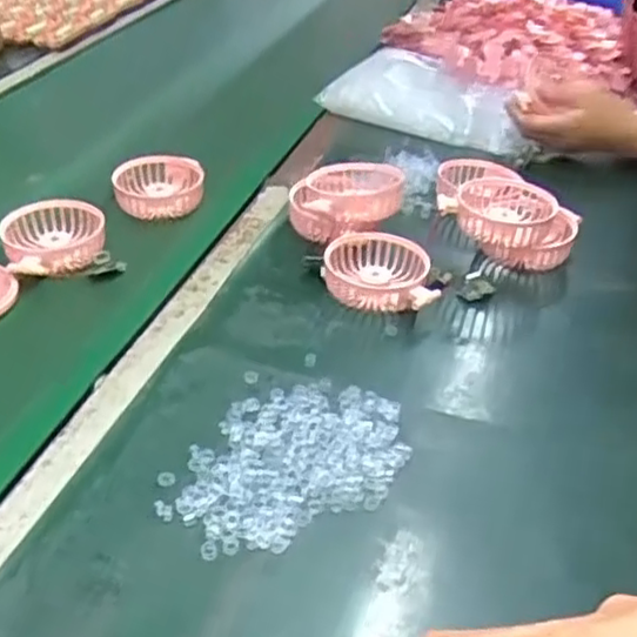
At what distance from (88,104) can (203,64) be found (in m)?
0.210

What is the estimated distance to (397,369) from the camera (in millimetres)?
601

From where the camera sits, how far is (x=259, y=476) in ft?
1.650

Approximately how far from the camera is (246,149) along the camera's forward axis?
56.14 inches

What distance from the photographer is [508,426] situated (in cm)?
57.1

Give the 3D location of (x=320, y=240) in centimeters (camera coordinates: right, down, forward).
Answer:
(0.2, -7.4, 73.6)

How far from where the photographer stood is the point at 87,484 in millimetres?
497

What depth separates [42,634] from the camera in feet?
1.356

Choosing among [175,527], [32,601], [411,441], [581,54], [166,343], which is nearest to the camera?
[32,601]

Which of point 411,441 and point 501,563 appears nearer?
point 501,563

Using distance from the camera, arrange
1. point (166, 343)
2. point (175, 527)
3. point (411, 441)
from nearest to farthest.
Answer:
point (175, 527) → point (411, 441) → point (166, 343)

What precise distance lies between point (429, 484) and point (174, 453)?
0.169m

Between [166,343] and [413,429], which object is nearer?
[413,429]

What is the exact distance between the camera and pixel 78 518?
472 millimetres

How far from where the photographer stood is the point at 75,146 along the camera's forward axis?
131.9 cm

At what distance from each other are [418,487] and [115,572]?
194mm

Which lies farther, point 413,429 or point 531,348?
point 531,348

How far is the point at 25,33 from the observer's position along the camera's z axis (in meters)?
1.138

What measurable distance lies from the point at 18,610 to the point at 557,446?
0.362 m

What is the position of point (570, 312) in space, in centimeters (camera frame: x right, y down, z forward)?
(22.1, -0.6, 68.4)

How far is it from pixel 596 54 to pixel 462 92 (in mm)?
302

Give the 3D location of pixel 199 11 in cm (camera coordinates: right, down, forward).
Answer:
(-20.3, -52.4, 132.6)

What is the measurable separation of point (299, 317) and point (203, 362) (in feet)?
0.307
